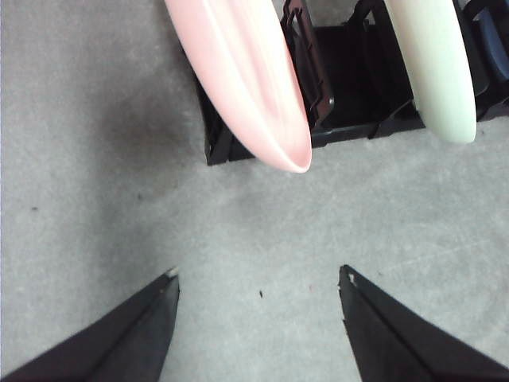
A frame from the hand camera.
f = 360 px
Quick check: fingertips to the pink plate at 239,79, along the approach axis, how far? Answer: Moving straight along its axis, the tool tip reaches the level of the pink plate at 239,79 after 65 millimetres.
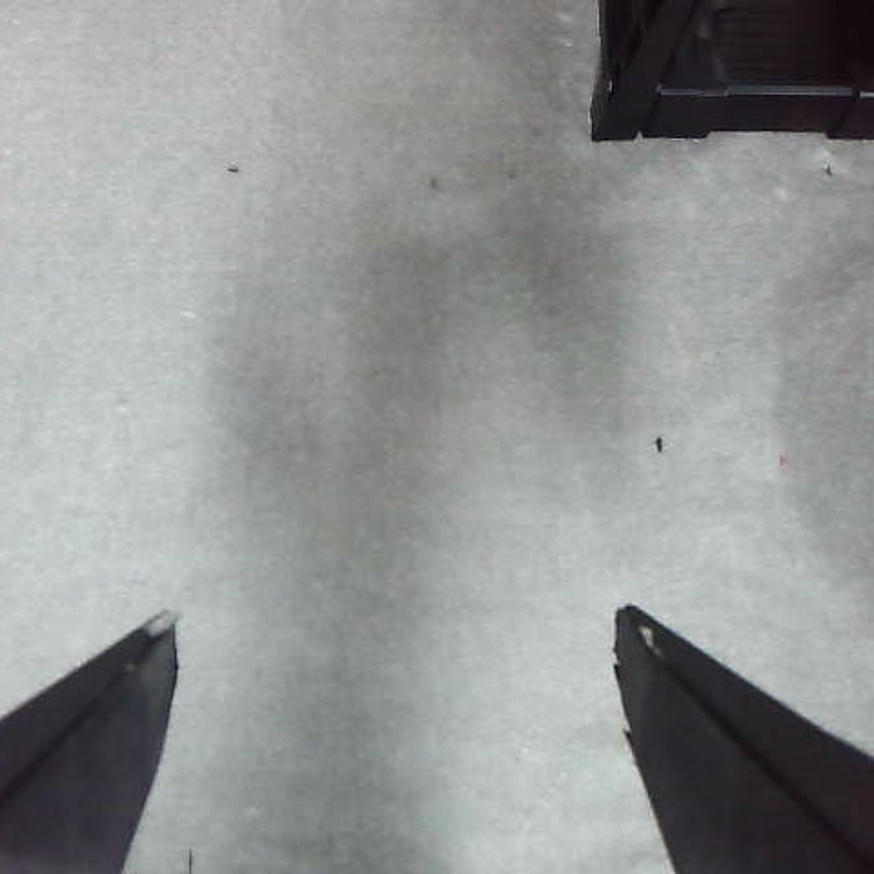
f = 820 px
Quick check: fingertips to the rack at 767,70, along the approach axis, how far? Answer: Moving straight along its axis, the tool tip reaches the level of the rack at 767,70 after 233 millimetres.
